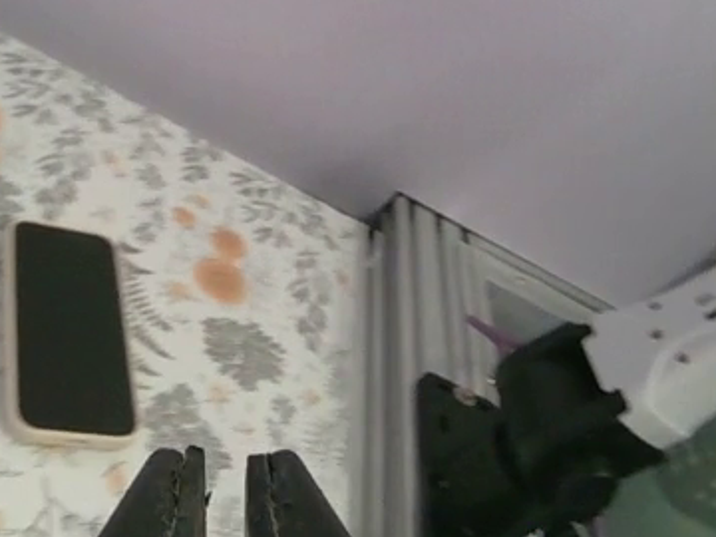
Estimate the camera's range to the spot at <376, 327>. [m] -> 0.678 meters
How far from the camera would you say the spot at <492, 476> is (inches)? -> 21.6 inches
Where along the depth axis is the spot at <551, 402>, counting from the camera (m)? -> 0.504 meters
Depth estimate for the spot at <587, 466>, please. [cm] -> 49.4 centimeters
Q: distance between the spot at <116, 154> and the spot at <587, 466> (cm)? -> 37.7 centimeters
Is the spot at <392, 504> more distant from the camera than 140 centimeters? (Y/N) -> N
